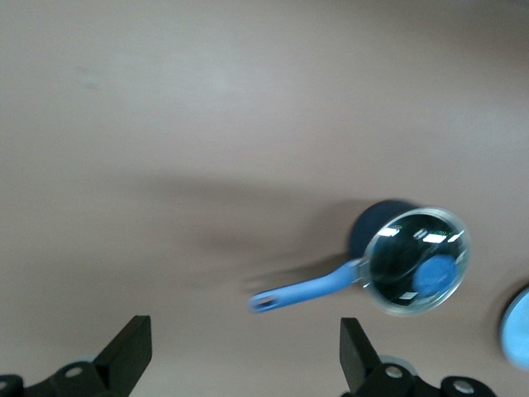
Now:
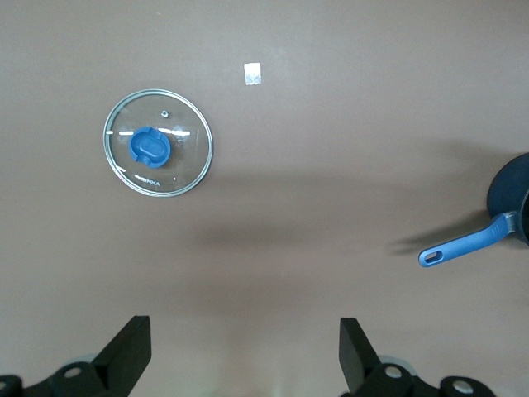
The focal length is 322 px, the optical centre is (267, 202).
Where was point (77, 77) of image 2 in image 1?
out of view
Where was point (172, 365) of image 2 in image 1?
out of view
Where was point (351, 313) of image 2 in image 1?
[200, 352]
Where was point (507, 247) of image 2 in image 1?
[366, 295]
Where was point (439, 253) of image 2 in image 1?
[274, 298]
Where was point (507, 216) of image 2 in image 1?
[351, 265]
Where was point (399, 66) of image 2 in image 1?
[258, 95]
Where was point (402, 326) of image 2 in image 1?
[257, 370]
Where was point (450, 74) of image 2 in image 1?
[311, 111]
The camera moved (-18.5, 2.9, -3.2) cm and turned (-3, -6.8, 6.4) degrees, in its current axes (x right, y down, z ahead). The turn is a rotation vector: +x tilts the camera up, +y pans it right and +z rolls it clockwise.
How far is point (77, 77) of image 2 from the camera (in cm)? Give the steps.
Same point in image 1: out of view, so can't triangulate
Depth ≈ 48.7 cm
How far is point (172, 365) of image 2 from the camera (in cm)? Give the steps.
Same point in image 1: out of view, so can't triangulate
Depth ≈ 63.3 cm
